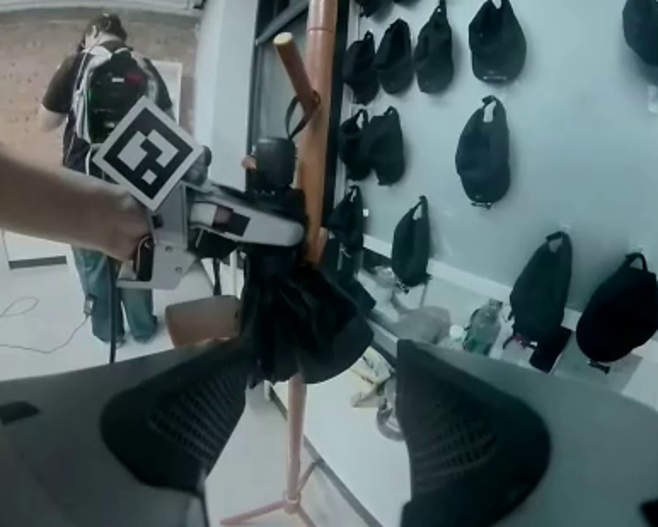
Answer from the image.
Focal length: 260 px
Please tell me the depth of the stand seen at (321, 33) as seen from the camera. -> 20.6 cm
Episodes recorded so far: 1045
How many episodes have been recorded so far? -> 1045 episodes
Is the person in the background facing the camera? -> No, their back is to the camera.
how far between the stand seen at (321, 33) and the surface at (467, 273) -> 70.6 cm
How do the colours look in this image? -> Muted, with a cool tint
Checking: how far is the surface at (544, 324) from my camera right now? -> 50.3 cm
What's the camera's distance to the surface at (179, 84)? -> 179.2 cm
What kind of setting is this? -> Indoor room with caps hung on a wall
